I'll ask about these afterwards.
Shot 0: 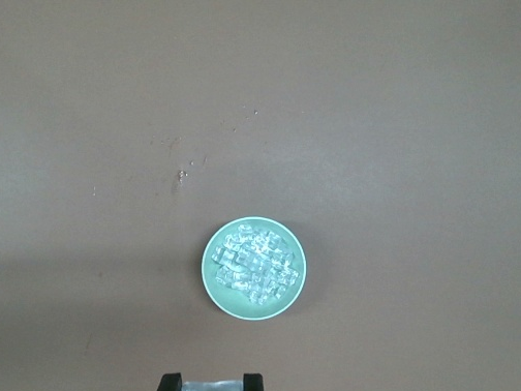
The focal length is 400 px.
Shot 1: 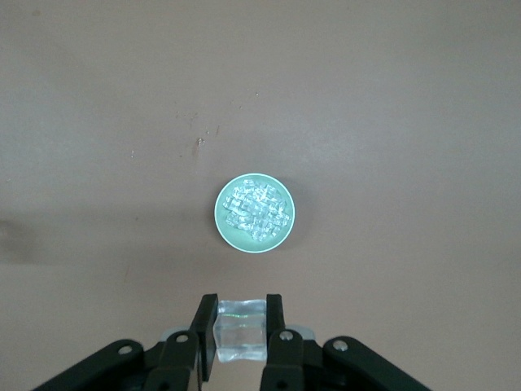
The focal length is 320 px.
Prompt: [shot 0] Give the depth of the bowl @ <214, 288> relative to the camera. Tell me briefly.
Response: 54.2 centimetres or so.

